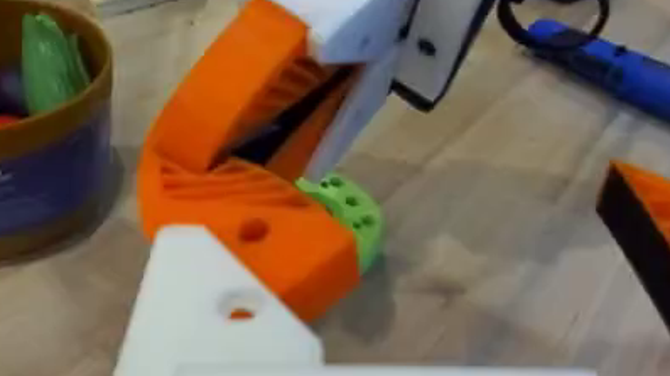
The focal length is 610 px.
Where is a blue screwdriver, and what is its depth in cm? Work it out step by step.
Location: (657, 86)
Endpoints: (638, 107), (659, 60)
Apparent size = sqrt((659 - 638)**2 + (107 - 60)**2) = 51 px
Actual size ~ 4.4 cm
Distance from the camera = focal length * actual size / apparent size = 610 * 4.4 / 51 = 52.6 cm
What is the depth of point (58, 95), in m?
0.334
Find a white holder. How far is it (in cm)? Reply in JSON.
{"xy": [113, 0], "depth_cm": 56.7}
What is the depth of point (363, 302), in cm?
35.2
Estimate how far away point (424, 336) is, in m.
0.339
